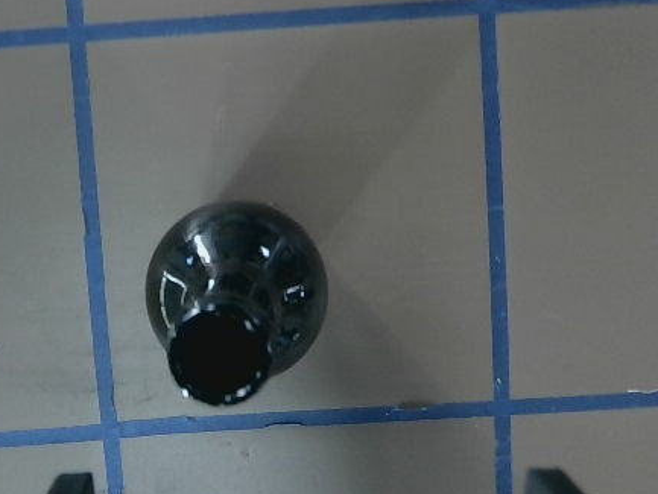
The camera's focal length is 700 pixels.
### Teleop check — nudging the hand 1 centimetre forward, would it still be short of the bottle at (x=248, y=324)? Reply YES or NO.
YES.

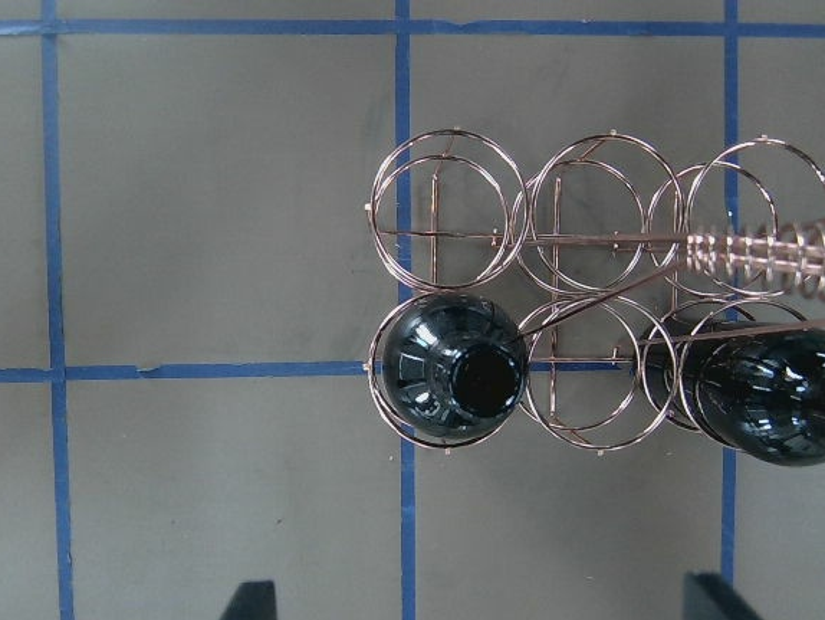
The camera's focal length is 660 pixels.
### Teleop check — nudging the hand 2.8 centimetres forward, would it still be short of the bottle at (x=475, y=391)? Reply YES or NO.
YES.

